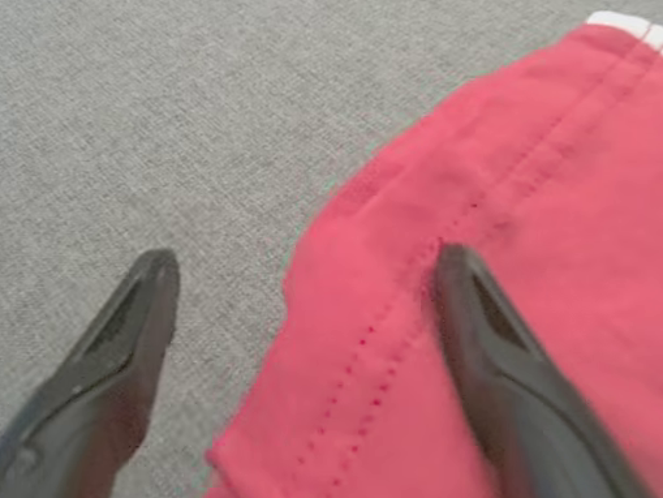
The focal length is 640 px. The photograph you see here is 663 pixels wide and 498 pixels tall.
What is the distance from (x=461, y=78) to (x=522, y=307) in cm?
12.0

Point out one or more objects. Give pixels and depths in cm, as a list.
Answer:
- red cloth (636, 320): 10.1 cm

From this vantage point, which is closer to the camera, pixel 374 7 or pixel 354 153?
pixel 354 153

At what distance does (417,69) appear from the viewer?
0.207 metres

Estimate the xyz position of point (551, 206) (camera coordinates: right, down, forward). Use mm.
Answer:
(39, -8, 115)

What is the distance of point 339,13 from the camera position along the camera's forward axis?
0.748 feet

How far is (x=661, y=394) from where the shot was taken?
9.3 centimetres

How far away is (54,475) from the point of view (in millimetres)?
67

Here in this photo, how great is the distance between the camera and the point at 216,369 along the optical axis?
145 mm

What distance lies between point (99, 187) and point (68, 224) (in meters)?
0.014

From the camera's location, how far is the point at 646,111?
12.9 centimetres

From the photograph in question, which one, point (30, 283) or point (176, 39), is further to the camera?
point (176, 39)

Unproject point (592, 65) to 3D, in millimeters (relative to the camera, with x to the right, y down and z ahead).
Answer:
(55, -39, 136)

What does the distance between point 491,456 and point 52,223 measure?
133 millimetres

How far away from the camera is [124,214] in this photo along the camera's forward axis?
171mm

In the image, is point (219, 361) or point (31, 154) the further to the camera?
point (31, 154)

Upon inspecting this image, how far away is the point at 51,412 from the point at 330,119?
0.448 ft

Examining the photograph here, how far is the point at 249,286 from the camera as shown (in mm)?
157
